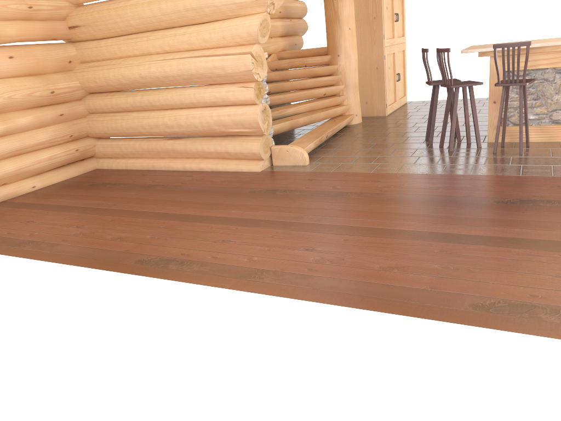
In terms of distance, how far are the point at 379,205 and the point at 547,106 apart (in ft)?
10.6

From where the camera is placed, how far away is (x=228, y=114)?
649 centimetres

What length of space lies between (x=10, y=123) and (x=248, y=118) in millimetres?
3249

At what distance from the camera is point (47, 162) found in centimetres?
710

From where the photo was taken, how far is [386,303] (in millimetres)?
3037

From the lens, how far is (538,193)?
4595mm

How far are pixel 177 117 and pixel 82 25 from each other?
6.74ft

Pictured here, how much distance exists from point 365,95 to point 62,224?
6589mm

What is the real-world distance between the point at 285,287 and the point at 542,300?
1599mm

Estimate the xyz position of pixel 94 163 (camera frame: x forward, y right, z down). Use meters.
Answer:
(7.91, -3.03, -0.77)

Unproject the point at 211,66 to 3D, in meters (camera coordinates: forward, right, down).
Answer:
(6.31, -0.89, -1.87)

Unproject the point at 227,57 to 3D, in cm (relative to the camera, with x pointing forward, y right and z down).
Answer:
(620, -67, -195)

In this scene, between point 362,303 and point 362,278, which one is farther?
point 362,278

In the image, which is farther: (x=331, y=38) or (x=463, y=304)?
(x=331, y=38)

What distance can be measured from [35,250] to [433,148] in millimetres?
5074

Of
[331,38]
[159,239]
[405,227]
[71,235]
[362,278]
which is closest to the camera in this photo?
[362,278]

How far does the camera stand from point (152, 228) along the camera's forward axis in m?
4.85

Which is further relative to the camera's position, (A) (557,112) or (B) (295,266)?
(A) (557,112)

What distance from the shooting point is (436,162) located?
604 centimetres

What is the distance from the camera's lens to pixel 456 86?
244 inches

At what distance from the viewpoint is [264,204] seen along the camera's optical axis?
5181 mm

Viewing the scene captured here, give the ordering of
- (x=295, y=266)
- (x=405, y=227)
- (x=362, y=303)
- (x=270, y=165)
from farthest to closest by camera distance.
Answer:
(x=270, y=165) → (x=405, y=227) → (x=295, y=266) → (x=362, y=303)

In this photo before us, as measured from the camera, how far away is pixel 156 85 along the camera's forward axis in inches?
272
